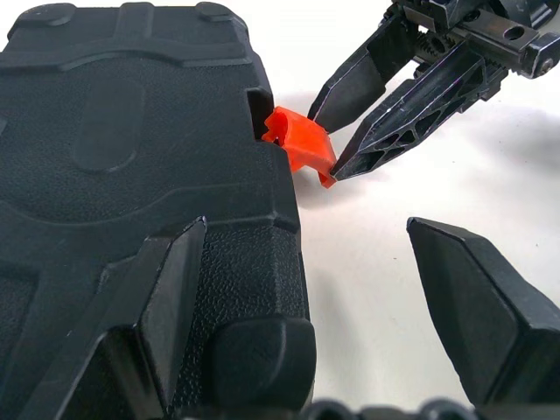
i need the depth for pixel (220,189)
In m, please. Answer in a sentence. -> Pixel (220,189) appears at a camera distance of 0.115 m.
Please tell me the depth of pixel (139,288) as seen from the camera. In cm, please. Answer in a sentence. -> Pixel (139,288) appears at a camera distance of 6.6 cm.
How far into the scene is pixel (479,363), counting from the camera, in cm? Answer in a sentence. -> Along the camera's viewing axis, pixel (479,363) is 7.1 cm out.
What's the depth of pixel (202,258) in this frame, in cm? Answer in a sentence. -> In camera coordinates, pixel (202,258) has a depth of 10.0 cm.
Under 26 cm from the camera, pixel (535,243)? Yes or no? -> Yes
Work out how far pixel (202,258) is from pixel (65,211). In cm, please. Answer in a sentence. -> The segment joining pixel (202,258) and pixel (65,211) has a length of 4.8 cm.
